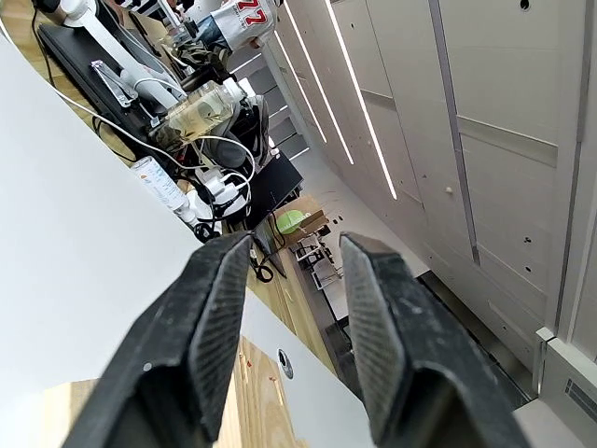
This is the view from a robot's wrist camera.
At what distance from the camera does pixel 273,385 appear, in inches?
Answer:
15.9 in
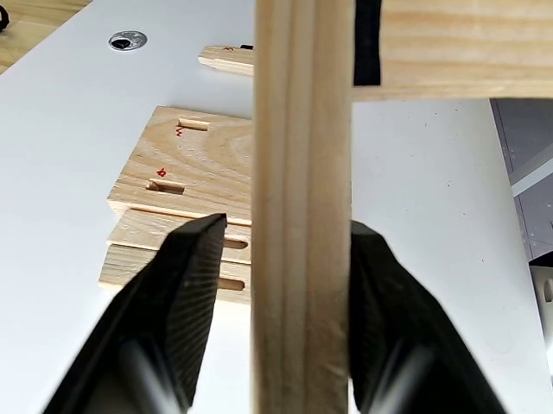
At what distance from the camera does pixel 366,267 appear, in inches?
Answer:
2.5 in
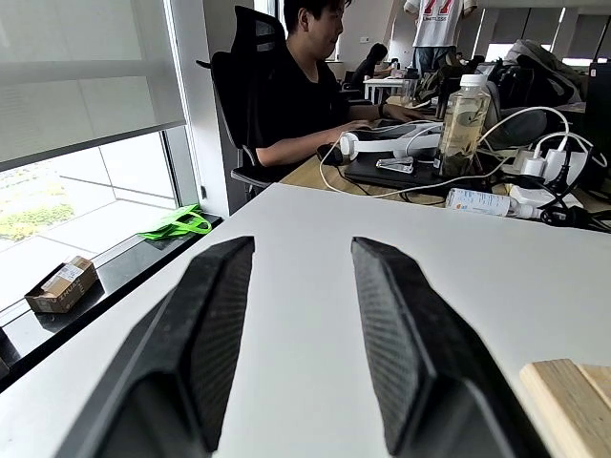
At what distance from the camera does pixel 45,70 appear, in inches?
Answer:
38.7 in
